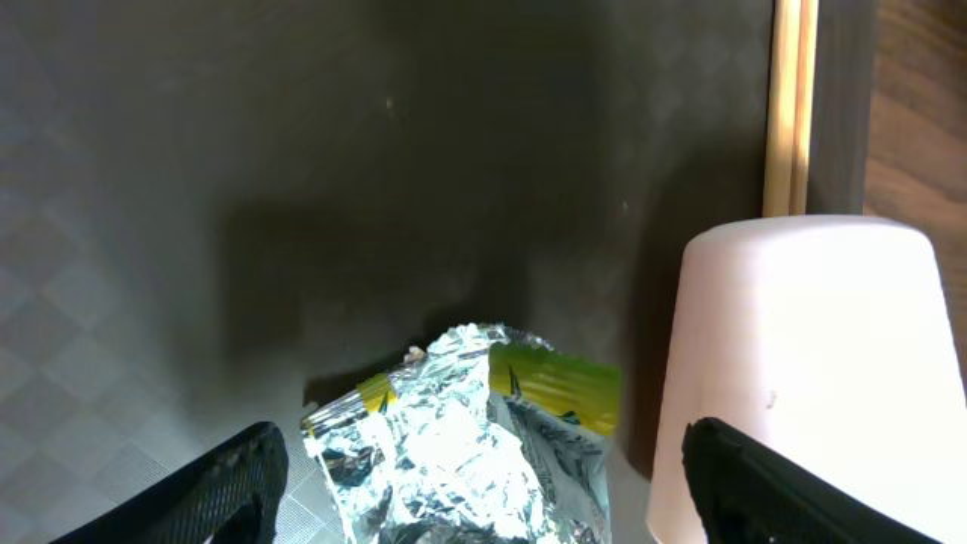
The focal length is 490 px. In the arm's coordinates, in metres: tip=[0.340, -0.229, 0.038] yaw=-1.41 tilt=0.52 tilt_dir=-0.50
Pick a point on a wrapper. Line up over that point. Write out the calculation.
Wrapper: at (454, 423)
Going straight down, the gripper lands at: (440, 396)
Offset right in the image ≈ 0.004 m
Offset up in the image ≈ -0.008 m
Image right, in the arm's axes = (cos(yaw), sin(yaw)) = (cos(-1.41), sin(-1.41)) = (0.160, -0.987)
Image up, in the arm's axes = (-sin(yaw), cos(yaw)) = (0.987, 0.160)
Move = offset right × image right + offset up × image up = 0.004 × (0.160, -0.987) + (-0.008) × (0.987, 0.160) = (-0.007, -0.005) m
Target = tip + move = (0.340, -0.229) + (-0.007, -0.005) = (0.333, -0.234) m
Length of the move = √((-0.007)² + (-0.005)²) = 0.009 m
Lined up to begin with (within 0.02 m)? 0.009 < 0.02, so yes
